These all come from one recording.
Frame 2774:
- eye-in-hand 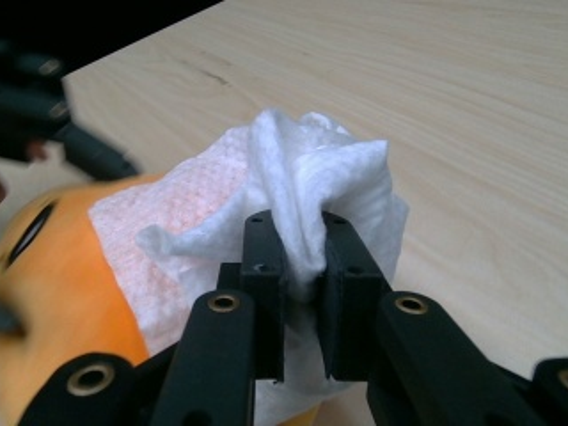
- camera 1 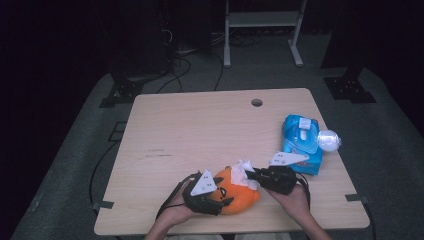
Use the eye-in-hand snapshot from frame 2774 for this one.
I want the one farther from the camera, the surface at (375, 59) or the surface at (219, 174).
The surface at (375, 59)
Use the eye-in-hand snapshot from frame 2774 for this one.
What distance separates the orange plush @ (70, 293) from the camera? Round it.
11 cm
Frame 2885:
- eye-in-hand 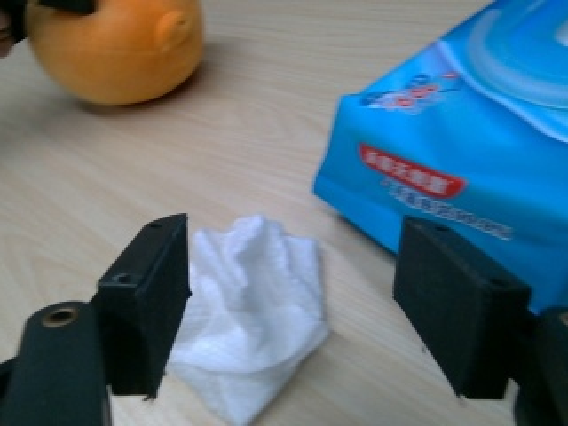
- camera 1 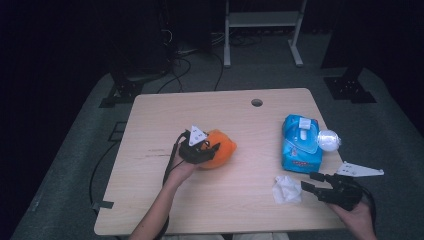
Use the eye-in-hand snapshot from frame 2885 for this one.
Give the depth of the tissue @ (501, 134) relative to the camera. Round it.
15 cm
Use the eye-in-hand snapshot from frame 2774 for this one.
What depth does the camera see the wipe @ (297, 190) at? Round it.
10 cm
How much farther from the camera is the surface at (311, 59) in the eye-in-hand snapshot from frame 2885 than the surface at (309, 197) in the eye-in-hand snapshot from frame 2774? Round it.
23 cm
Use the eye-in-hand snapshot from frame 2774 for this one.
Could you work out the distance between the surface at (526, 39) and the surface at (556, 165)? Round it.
16 cm
